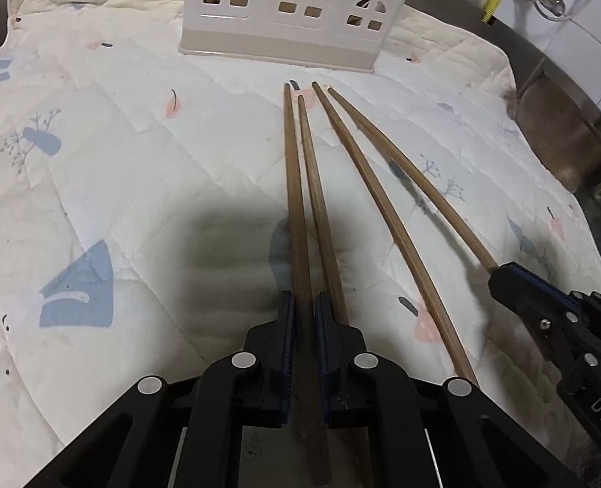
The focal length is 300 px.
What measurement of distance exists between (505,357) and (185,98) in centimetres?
25.8

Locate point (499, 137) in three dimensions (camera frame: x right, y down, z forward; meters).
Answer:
(0.227, -0.118, 0.277)

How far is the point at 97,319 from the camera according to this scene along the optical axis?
10.1 cm

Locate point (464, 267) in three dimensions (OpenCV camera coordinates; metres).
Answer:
(0.097, 0.015, 0.162)

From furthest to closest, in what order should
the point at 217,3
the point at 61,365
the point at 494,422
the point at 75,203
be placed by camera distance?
the point at 217,3, the point at 75,203, the point at 61,365, the point at 494,422

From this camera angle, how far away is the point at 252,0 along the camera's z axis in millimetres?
177

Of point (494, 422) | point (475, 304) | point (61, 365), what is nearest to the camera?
point (494, 422)

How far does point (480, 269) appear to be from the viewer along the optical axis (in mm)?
165

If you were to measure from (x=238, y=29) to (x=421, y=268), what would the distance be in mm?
225

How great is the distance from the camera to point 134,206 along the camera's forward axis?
0.131 metres

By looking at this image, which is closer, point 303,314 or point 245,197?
point 303,314

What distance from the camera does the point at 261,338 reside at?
0.094 meters

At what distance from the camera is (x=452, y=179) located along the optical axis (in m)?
0.204

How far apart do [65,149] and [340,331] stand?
0.583ft

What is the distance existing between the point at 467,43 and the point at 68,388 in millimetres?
545

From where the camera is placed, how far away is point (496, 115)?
31.3 cm

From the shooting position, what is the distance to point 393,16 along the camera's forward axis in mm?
210

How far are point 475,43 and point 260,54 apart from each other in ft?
1.138

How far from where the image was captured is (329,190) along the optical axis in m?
0.165

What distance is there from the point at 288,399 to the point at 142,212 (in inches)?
4.20

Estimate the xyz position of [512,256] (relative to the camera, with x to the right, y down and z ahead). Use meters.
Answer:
(0.152, 0.012, 0.179)

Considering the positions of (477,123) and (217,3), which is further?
(477,123)

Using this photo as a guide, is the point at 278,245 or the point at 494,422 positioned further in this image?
the point at 278,245
